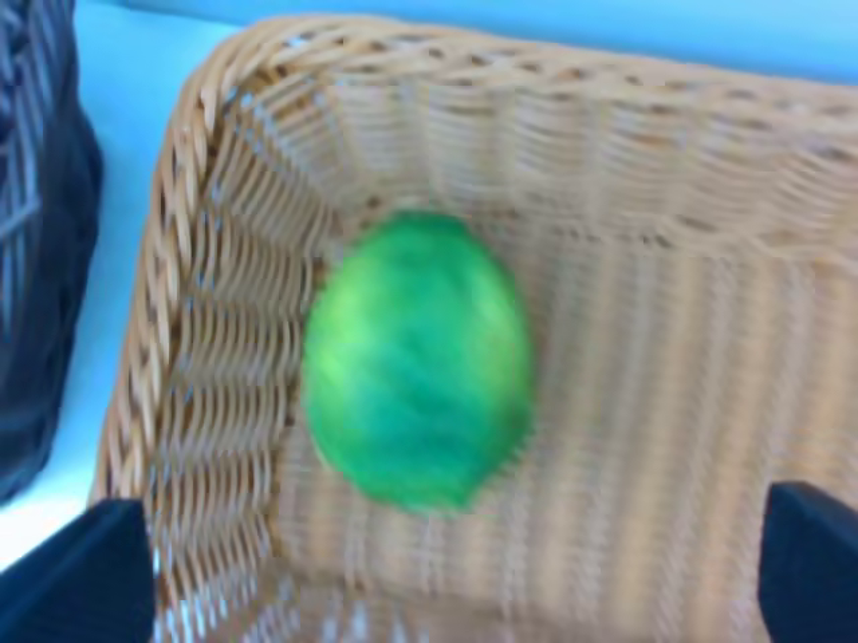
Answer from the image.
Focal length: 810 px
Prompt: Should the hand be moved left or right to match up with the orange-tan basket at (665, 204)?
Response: Right.

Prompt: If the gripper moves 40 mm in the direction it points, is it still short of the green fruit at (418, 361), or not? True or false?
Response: True.

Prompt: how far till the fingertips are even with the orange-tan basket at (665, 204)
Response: 5 in.

